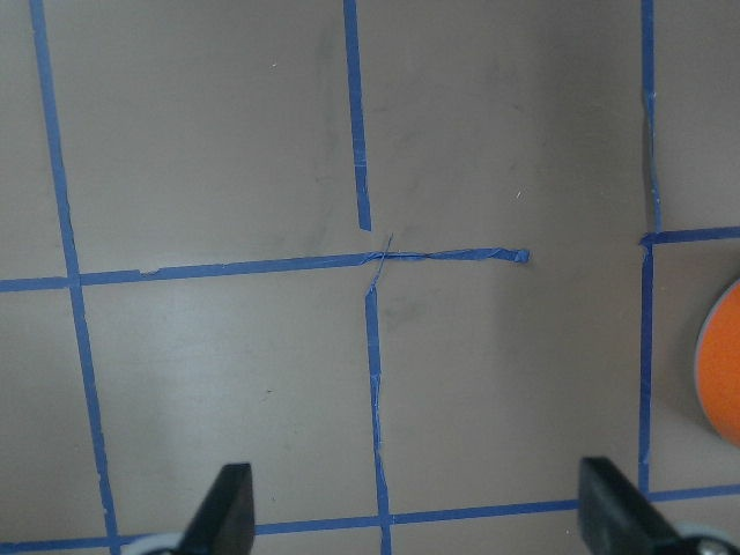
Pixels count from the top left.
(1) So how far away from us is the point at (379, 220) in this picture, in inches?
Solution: Around 17.5 in.
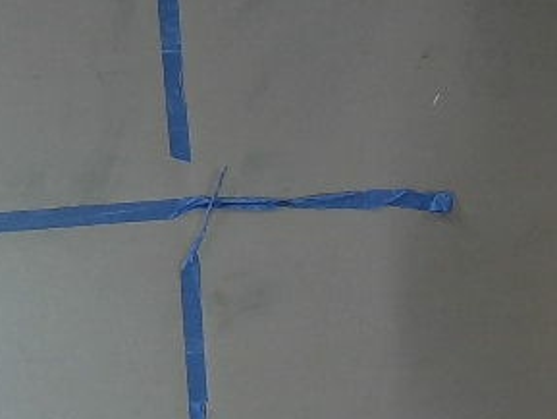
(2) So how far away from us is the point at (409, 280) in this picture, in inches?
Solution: Around 18.2 in.
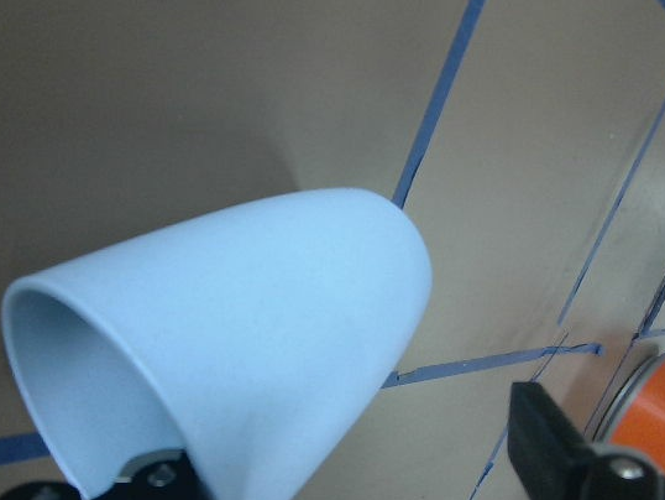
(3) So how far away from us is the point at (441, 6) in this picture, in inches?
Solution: Around 8.4 in.
